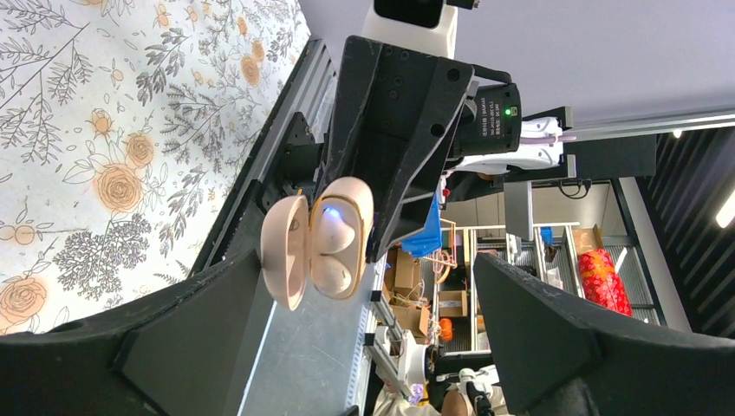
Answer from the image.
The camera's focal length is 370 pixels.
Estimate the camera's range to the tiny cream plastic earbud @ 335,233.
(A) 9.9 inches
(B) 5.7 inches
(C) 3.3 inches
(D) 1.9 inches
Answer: (B)
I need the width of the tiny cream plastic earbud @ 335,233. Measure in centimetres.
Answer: 1.4 centimetres
